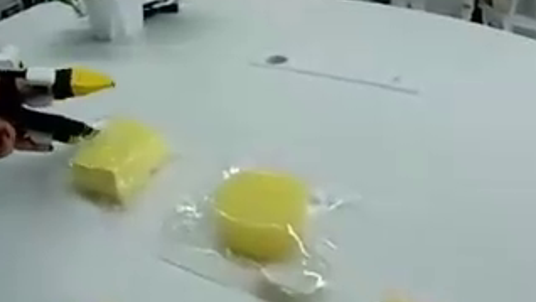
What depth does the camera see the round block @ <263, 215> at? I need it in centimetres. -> The depth of the round block @ <263, 215> is 28.3 centimetres.
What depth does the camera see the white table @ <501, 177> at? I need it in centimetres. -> The depth of the white table @ <501, 177> is 34.5 centimetres.
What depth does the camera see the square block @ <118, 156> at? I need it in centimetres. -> The depth of the square block @ <118, 156> is 35.3 centimetres.
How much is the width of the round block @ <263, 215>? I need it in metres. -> The round block @ <263, 215> is roughly 0.081 metres across.
